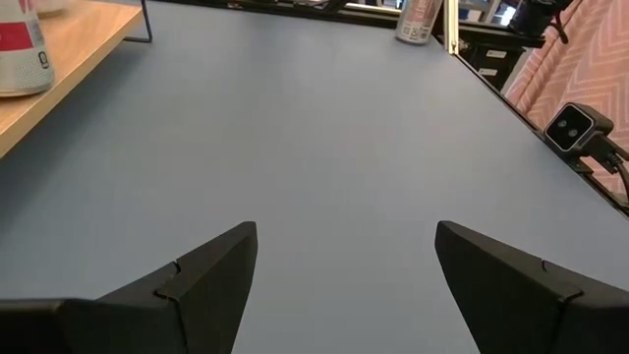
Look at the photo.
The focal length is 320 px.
sideways alignment to the can at column 27, row 72 (mm; use signs: + is right): -219
the can at column 27, row 72 approach depth from fingertips (mm): 141
